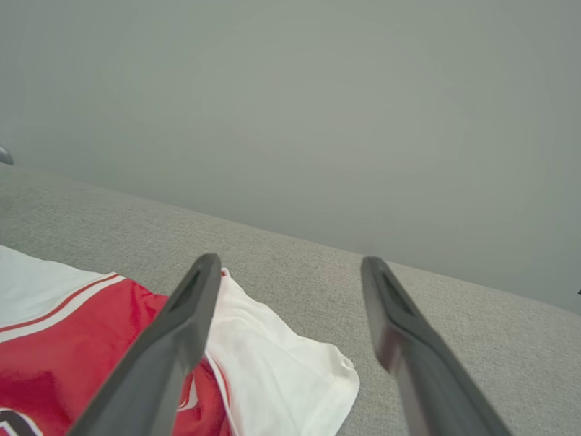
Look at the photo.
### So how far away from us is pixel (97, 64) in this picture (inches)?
23.1 in

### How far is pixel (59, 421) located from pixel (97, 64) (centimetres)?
58.8 cm

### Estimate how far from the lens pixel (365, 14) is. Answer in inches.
18.4 in

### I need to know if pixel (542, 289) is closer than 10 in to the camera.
nope

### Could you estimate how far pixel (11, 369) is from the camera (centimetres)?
18.4 cm

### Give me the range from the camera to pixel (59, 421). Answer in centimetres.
17.3 cm

